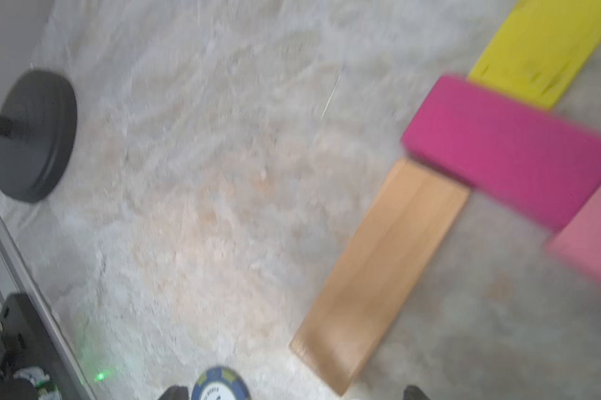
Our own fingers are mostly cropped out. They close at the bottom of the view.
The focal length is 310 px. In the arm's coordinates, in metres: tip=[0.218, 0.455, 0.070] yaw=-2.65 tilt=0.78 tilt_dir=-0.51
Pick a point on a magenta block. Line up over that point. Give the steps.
Magenta block: at (510, 150)
Going straight down, the gripper lands at: (338, 367)
Offset right in the image ≈ 0.066 m
Offset up in the image ≈ 0.075 m
Image right, in the arm's axes = (cos(yaw), sin(yaw)) = (cos(-2.65), sin(-2.65)) = (-0.882, -0.472)
Image up, in the arm's axes = (-sin(yaw), cos(yaw)) = (0.472, -0.882)
Move = offset right × image right + offset up × image up = 0.066 × (-0.882, -0.472) + 0.075 × (0.472, -0.882) = (-0.023, -0.097) m
Target = tip + move = (0.218, 0.455) + (-0.023, -0.097) = (0.195, 0.358) m
Length of the move = √((-0.023)² + (-0.097)²) = 0.100 m
Lined up to begin with (within 0.02 m)? 0.100 ≥ 0.02, so no
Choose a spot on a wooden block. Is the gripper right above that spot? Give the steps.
Wooden block: at (380, 273)
Going straight down, the gripper lands at: (338, 367)
Offset right in the image ≈ 0.019 m
Offset up in the image ≈ 0.035 m
Image right, in the arm's axes = (cos(yaw), sin(yaw)) = (cos(-2.65), sin(-2.65)) = (-0.882, -0.472)
Image up, in the arm's axes = (-sin(yaw), cos(yaw)) = (0.472, -0.882)
Move = offset right × image right + offset up × image up = 0.019 × (-0.882, -0.472) + 0.035 × (0.472, -0.882) = (0.000, -0.040) m
Target = tip + move = (0.218, 0.455) + (0.000, -0.040) = (0.218, 0.415) m
Length of the move = √(0.000² + (-0.040)²) = 0.040 m
Lined up (within 0.02 m)? 0.040 ≥ 0.02, so no
